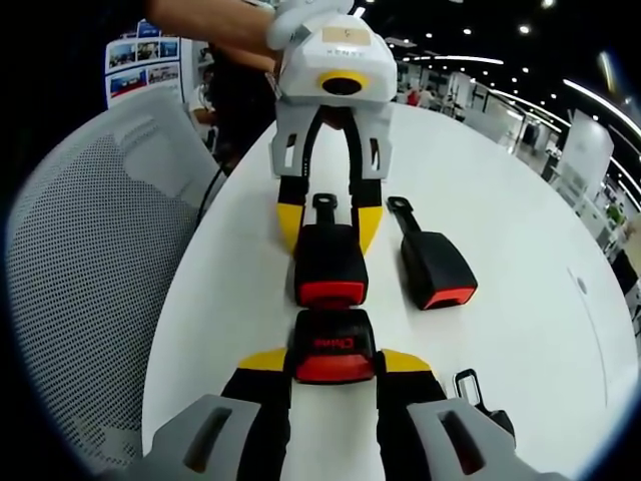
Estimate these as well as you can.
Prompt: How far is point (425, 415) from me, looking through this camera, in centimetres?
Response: 5cm

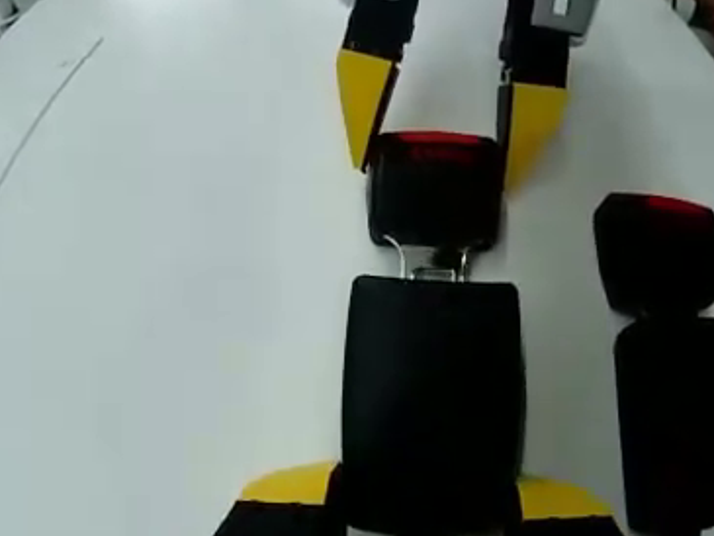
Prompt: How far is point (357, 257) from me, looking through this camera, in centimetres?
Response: 16cm

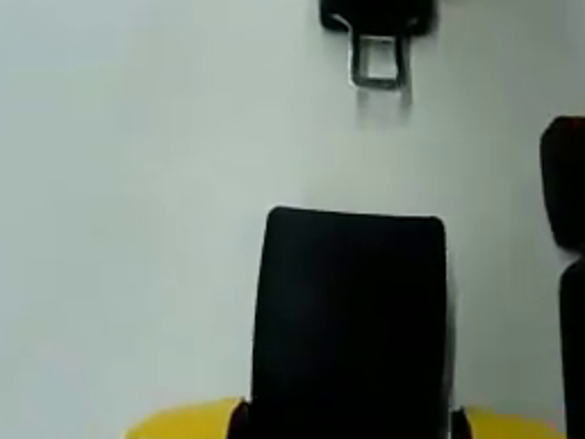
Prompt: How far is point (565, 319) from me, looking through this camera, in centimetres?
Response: 13cm

